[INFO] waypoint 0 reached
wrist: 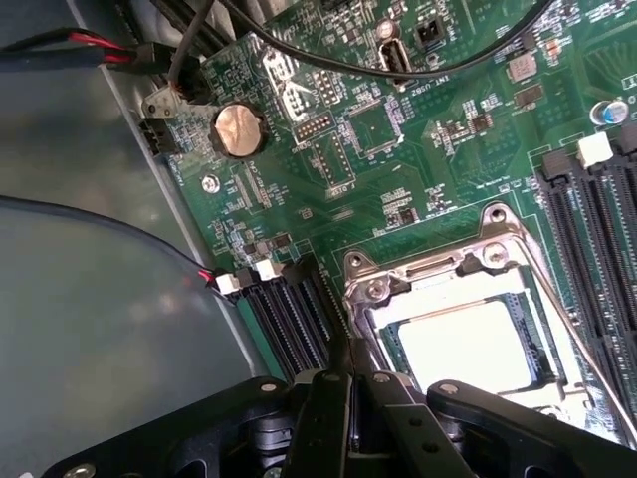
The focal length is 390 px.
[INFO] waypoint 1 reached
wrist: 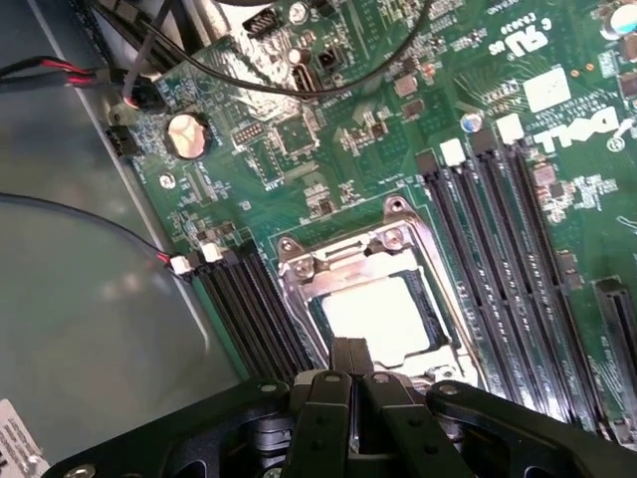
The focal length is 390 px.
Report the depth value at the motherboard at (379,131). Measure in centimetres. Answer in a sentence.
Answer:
The distance between the lens and the motherboard at (379,131) is 16.4 centimetres.
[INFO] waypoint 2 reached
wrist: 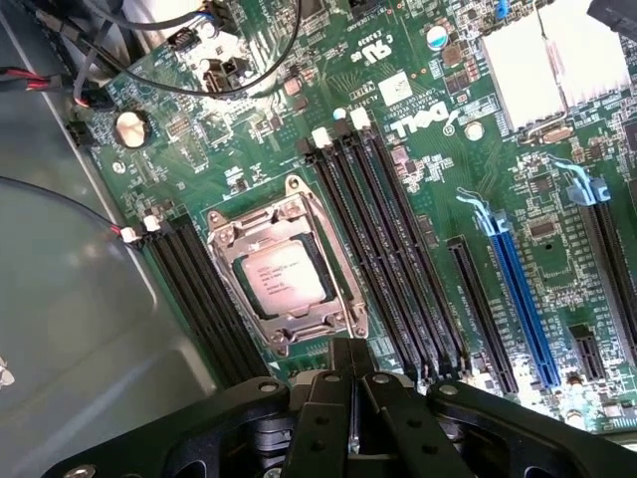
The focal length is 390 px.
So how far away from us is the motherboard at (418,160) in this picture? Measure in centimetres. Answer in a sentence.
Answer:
The depth of the motherboard at (418,160) is 19.3 centimetres.
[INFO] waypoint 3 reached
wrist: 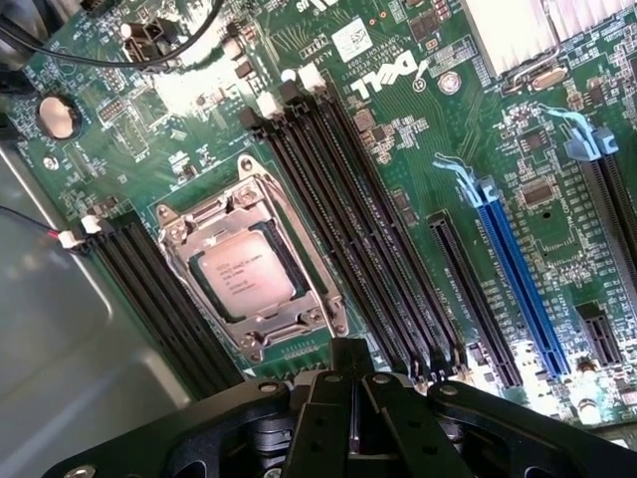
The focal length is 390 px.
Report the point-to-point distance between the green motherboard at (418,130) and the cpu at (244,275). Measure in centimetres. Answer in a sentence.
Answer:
The distance of the green motherboard at (418,130) from the cpu at (244,275) is about 10.8 centimetres.
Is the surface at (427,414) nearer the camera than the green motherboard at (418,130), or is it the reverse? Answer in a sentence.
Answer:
In the depth comparison of the surface at (427,414) and the green motherboard at (418,130), the closer one is the surface at (427,414).
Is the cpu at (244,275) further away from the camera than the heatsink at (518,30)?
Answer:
Yes.
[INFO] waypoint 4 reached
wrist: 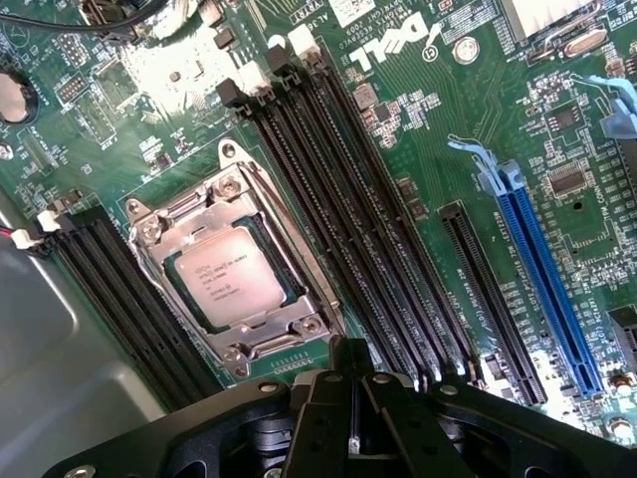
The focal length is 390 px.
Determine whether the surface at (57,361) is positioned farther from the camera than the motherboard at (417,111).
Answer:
Yes.
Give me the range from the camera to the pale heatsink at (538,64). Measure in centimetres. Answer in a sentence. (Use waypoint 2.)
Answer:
The estimated depth of the pale heatsink at (538,64) from the camera is 15.9 centimetres.
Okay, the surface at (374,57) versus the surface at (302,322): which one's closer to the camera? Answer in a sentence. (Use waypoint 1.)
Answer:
Of the surface at (374,57) and the surface at (302,322), the shallower in depth is the surface at (374,57).
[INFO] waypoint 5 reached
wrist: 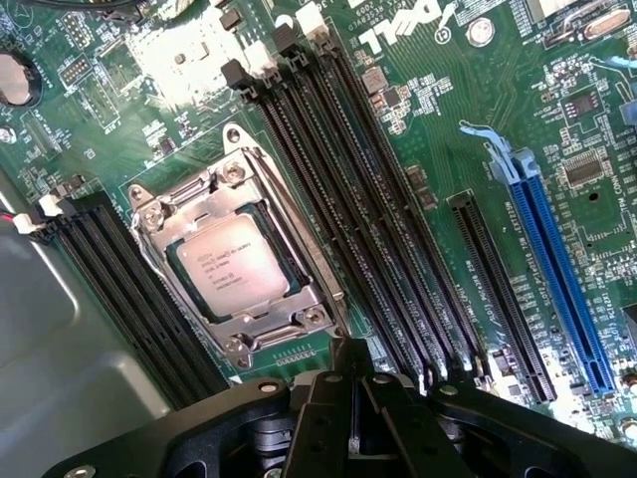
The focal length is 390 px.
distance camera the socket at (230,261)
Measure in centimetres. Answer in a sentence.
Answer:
The image puts the socket at (230,261) at a depth of 16.8 centimetres.
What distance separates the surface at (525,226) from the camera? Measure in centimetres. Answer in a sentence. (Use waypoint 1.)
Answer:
The estimated depth of the surface at (525,226) from the camera is 15.6 centimetres.
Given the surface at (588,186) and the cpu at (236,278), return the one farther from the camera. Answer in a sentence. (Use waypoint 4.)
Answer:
Ranking the surface at (588,186) and the cpu at (236,278) by depth, the farther comes out as the cpu at (236,278).
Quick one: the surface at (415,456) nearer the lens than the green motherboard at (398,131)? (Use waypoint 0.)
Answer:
Yes.
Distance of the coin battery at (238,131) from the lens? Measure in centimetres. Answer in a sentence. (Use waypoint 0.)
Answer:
The range from the camera to the coin battery at (238,131) is 15.4 centimetres.
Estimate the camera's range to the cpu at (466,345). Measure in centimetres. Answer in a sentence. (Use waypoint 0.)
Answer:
Relative to the camera, the cpu at (466,345) sits at a depth of 15.1 centimetres.
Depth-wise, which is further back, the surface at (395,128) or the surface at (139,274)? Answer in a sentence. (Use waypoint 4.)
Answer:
Between the surface at (395,128) and the surface at (139,274), the more distant from the lens is the surface at (139,274).
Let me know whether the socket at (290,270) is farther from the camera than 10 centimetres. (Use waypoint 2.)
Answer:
Yes.
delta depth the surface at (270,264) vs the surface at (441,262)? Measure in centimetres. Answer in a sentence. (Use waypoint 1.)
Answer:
From the camera, the surface at (270,264) is more distant than the surface at (441,262) by 2.9 centimetres.
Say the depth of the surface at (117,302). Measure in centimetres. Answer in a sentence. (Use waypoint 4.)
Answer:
The image puts the surface at (117,302) at a depth of 19.7 centimetres.
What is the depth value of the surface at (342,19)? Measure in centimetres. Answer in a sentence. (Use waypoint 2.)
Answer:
The camera's distance to the surface at (342,19) comes out to 18.3 centimetres.
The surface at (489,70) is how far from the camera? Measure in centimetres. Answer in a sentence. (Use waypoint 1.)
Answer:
The surface at (489,70) has a depth from the camera of 14.6 centimetres.
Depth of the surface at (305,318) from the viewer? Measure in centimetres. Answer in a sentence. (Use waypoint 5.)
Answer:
From the lens, the surface at (305,318) is about 17.1 centimetres away.
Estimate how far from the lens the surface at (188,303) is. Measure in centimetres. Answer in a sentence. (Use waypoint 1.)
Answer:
Seen from the camera, the surface at (188,303) lies at a depth of 21.3 centimetres.
